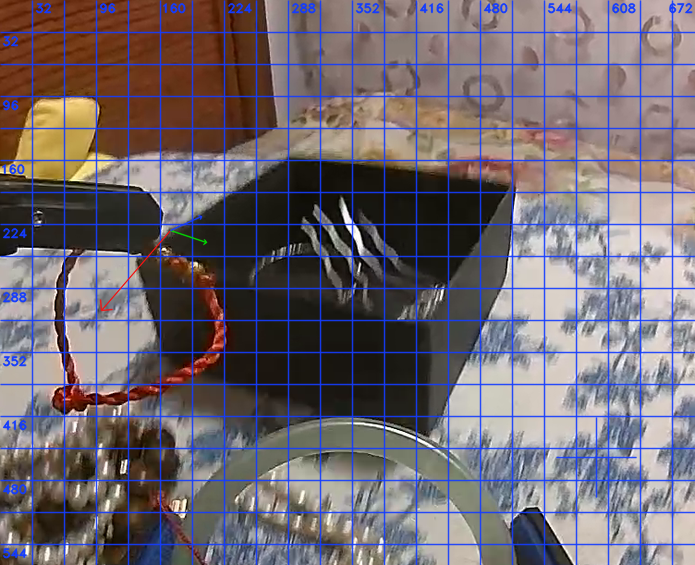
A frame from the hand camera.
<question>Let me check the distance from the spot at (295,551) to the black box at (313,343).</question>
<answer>0.073 m</answer>
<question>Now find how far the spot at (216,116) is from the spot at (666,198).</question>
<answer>1.062 m</answer>
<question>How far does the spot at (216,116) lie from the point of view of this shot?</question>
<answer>1.362 m</answer>
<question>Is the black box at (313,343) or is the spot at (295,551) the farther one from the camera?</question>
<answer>the black box at (313,343)</answer>
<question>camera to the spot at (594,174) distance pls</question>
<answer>1.170 m</answer>
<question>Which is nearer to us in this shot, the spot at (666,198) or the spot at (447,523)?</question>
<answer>the spot at (447,523)</answer>
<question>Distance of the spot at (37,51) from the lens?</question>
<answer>0.862 m</answer>
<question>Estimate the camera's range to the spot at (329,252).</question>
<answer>0.300 m</answer>
